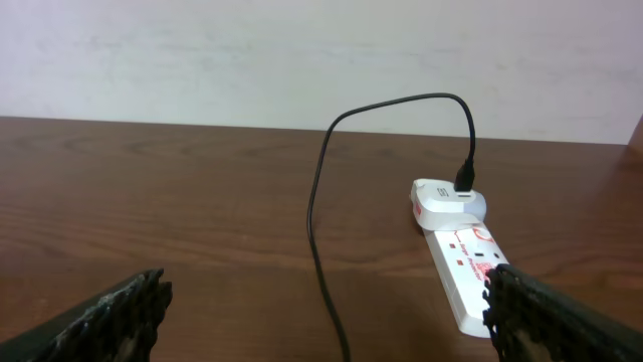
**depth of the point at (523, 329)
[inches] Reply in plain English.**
Relative to the camera, the point at (523, 329) sits at a depth of 3.1in.

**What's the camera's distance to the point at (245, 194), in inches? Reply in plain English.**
In camera coordinates, the point at (245, 194) has a depth of 17.0in.

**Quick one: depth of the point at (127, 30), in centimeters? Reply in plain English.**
Looking through the camera, the point at (127, 30) is about 54.6cm away.

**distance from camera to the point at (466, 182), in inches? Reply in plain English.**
The point at (466, 182) has a depth from the camera of 13.2in.

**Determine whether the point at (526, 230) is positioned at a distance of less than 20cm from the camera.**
no

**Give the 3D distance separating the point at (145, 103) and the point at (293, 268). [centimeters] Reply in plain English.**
The real-world distance between the point at (145, 103) and the point at (293, 268) is approximately 47.7cm.

